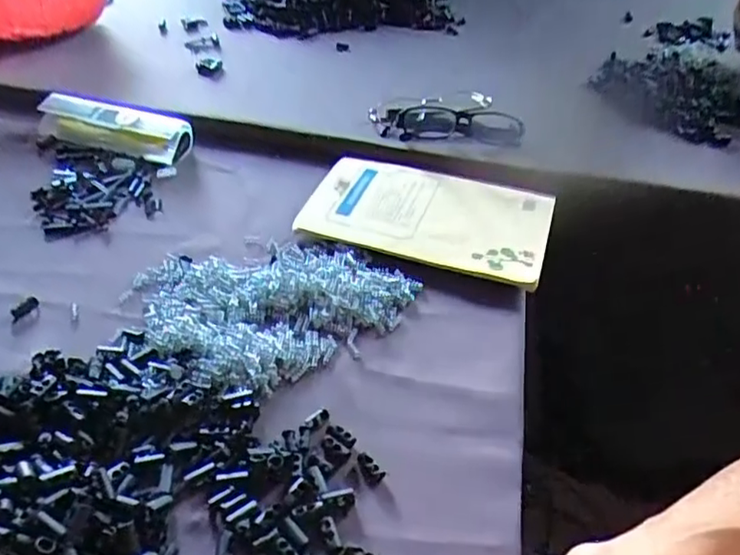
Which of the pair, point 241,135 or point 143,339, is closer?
point 143,339

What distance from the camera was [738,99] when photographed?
739 millimetres

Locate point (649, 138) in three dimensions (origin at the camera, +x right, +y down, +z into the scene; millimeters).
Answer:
(303, -151, 668)

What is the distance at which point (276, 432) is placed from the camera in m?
0.379

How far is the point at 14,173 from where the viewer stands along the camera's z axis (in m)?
0.595

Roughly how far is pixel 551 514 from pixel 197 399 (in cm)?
57.3

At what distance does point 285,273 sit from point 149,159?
23.8cm

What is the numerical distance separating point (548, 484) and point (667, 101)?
0.483 meters

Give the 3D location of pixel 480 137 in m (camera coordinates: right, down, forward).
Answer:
(0.118, -0.150, 0.659)

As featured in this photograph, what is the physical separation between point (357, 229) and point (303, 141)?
15.3 centimetres

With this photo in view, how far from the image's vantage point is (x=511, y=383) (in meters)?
0.420

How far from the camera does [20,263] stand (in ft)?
1.614

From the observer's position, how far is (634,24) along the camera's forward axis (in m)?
1.058

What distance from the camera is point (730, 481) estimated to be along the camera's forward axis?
306 mm

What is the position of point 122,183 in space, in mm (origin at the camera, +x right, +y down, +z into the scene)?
(-230, -87, 571)

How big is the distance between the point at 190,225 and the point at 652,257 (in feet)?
1.457

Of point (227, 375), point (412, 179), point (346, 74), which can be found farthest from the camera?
point (346, 74)

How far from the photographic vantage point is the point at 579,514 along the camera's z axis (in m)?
0.786

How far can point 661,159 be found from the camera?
2.189 ft

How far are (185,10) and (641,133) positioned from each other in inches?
26.93

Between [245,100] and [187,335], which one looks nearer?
[187,335]

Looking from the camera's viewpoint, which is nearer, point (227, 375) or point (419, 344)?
point (227, 375)

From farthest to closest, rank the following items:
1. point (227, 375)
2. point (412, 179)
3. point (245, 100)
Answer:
point (245, 100) → point (412, 179) → point (227, 375)
